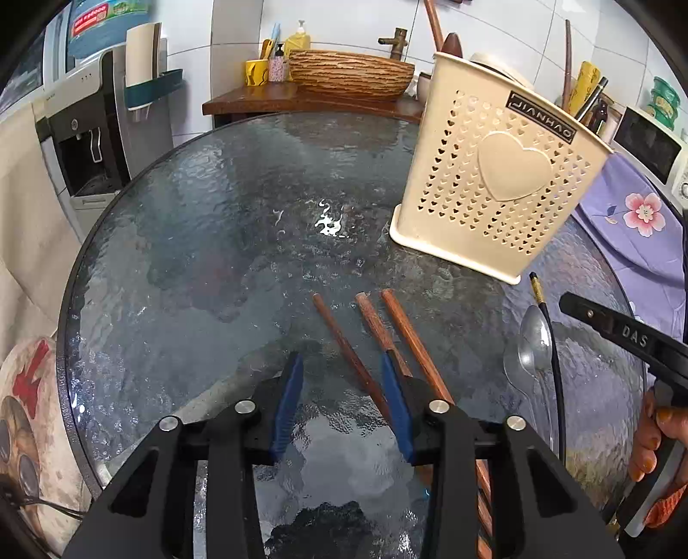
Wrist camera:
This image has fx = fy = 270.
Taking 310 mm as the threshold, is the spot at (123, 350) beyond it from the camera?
No.

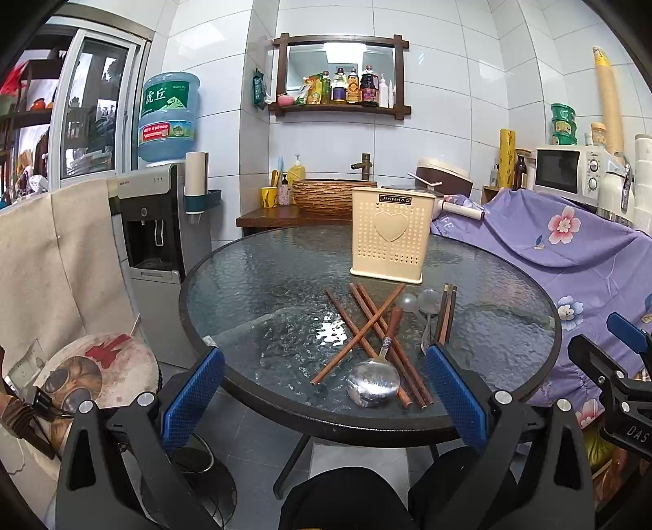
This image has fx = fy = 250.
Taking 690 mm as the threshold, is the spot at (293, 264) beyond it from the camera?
No.

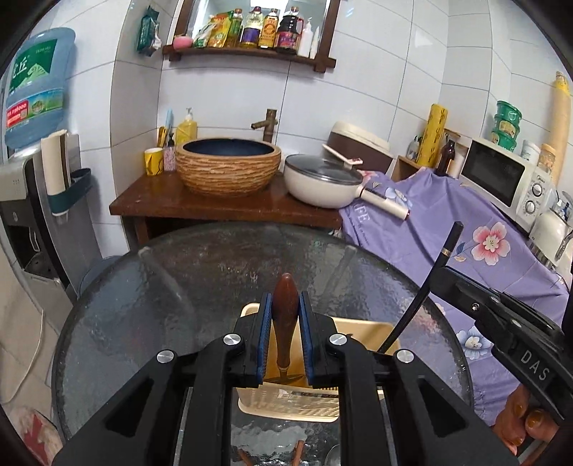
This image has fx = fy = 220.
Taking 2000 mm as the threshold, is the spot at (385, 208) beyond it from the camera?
No.

